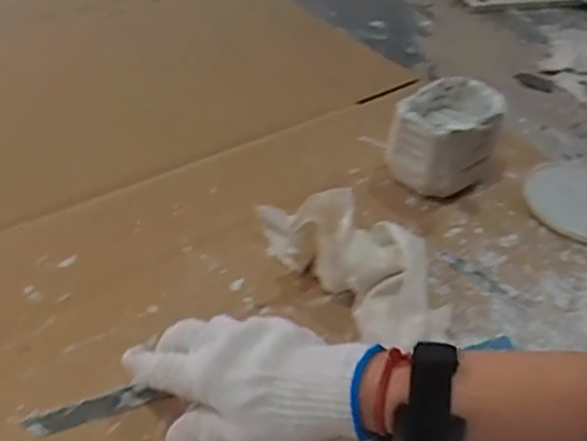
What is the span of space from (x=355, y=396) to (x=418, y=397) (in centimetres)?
3.2

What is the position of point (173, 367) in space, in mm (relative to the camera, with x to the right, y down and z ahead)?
(-73, 89, 385)

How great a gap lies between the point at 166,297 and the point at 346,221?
157mm

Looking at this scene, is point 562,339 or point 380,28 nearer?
point 562,339

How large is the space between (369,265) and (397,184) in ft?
0.64

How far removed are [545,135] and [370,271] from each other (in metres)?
0.40

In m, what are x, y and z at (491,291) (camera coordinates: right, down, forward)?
(0.169, 0.061, 0.544)

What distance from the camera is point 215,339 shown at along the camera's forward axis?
1.238 ft

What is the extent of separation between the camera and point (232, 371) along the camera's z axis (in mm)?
352

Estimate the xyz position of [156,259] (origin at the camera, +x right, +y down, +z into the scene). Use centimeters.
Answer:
(-11.7, 3.3, 54.0)

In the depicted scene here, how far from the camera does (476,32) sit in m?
1.00

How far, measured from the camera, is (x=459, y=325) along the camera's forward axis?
19.84 inches

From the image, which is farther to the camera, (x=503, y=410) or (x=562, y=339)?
(x=562, y=339)

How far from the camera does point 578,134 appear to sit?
77.5 cm

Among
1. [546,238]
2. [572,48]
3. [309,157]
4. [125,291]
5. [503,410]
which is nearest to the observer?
[503,410]

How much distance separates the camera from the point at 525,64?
0.99 m

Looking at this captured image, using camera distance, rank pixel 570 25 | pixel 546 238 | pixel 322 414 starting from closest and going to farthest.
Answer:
pixel 322 414 → pixel 546 238 → pixel 570 25

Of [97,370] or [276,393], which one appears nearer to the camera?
[276,393]

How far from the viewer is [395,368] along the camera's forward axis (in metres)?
0.33

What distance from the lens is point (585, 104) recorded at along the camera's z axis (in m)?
0.82

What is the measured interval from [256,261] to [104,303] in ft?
0.43

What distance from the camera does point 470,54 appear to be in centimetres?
103.3

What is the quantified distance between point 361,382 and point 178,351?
12.6cm
